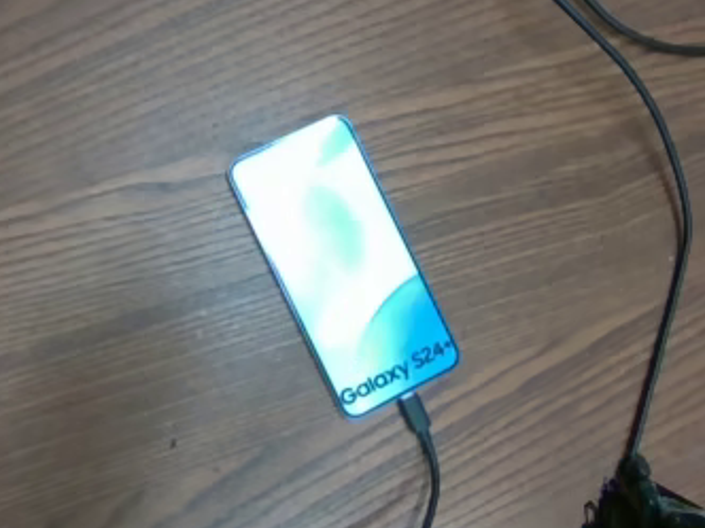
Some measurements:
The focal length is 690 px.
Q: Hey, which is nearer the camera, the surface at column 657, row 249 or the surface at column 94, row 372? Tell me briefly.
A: It's the surface at column 94, row 372.
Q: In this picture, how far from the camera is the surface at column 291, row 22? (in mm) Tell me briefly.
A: Roughly 396 millimetres from the viewpoint.
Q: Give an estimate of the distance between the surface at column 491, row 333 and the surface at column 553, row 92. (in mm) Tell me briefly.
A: They're about 153 millimetres apart.
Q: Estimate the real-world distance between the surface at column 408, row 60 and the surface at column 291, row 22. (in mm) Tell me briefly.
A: I get 72 millimetres.
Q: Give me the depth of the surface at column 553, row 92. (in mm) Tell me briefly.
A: Roughly 434 millimetres from the viewpoint.
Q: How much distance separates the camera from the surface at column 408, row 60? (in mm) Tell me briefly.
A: Maybe 412 millimetres.
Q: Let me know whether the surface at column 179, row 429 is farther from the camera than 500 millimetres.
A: Nope
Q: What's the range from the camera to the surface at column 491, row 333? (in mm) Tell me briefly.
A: About 414 millimetres from the camera.
